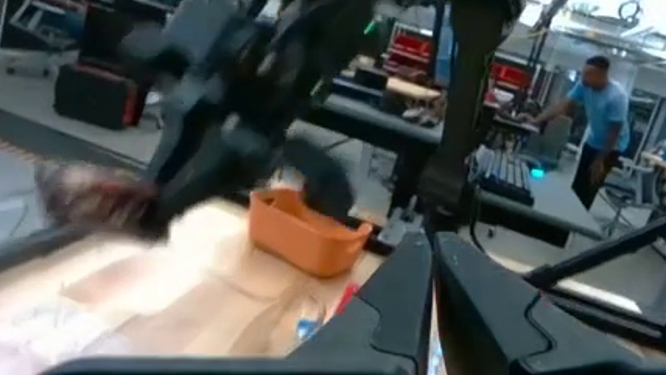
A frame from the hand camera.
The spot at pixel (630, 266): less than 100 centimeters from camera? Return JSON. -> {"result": false}
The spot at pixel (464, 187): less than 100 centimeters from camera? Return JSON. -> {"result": true}
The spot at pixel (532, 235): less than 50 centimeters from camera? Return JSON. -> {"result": false}
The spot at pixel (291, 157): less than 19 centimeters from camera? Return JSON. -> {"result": false}
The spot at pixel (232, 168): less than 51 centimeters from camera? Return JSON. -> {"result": true}
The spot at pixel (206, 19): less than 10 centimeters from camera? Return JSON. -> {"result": false}
